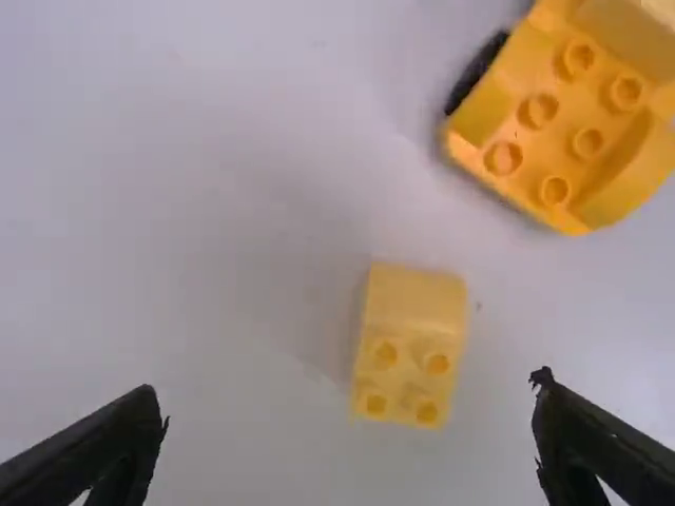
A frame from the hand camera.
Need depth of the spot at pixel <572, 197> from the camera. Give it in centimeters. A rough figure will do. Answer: 11 centimeters
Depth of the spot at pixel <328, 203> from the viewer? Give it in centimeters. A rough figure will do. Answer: 14 centimeters
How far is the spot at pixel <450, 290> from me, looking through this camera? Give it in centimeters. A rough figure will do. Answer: 13 centimeters
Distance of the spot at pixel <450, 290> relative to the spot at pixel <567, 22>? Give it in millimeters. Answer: 78 millimeters
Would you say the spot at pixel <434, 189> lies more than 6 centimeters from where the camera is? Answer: yes
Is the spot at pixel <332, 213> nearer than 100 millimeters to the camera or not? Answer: no
